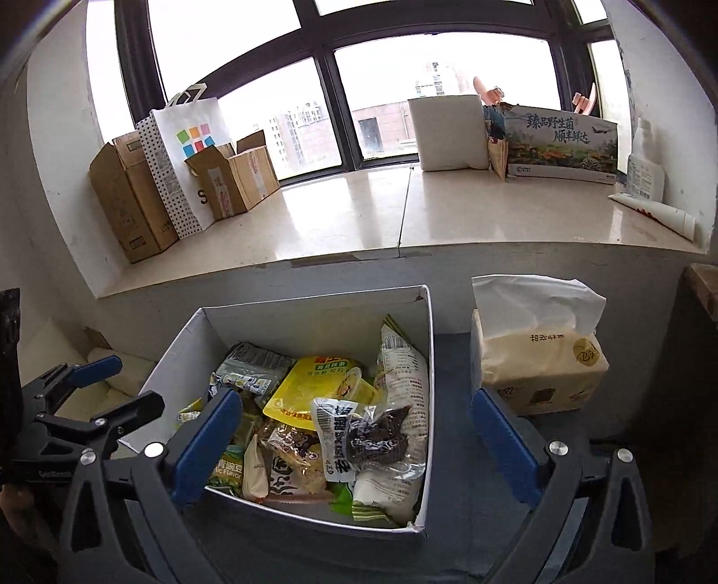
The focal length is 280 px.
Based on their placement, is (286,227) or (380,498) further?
(286,227)

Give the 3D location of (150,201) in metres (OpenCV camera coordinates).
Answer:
(-0.571, -0.309, 0.573)

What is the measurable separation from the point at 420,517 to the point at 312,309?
22.5 cm

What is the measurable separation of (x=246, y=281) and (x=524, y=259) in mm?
373

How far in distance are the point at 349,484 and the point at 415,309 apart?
6.85 inches

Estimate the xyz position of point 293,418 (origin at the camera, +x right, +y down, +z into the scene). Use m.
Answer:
(-0.055, 0.097, 0.234)

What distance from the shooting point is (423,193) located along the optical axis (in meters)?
0.443

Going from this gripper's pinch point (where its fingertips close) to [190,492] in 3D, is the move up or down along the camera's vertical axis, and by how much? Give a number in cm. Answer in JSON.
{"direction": "down", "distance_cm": 2.0}

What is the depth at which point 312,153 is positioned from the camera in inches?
30.70

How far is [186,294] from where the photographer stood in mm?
443

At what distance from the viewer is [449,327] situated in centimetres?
35.4

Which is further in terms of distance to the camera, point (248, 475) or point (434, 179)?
point (434, 179)

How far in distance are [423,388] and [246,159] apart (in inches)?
29.07

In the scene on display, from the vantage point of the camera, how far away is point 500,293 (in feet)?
0.712

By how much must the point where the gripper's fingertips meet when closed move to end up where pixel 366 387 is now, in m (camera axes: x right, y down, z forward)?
(0.010, 0.031, 0.109)

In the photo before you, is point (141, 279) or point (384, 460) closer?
point (384, 460)

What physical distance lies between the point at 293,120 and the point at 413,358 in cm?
83.6

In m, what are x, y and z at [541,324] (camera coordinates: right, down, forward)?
(0.170, 0.012, 0.208)

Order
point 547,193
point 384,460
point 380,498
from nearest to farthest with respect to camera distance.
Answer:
1. point 380,498
2. point 384,460
3. point 547,193

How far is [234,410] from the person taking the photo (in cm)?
10.1

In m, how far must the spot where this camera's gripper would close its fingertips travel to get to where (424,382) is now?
0.114

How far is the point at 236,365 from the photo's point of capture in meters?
0.304

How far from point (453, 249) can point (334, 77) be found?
68.6cm

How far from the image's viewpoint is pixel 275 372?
11.82 inches

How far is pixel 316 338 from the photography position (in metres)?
0.313

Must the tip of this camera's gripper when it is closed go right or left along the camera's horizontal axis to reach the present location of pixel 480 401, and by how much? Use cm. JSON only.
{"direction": "right", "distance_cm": 5.1}

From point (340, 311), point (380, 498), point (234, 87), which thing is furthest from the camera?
point (234, 87)
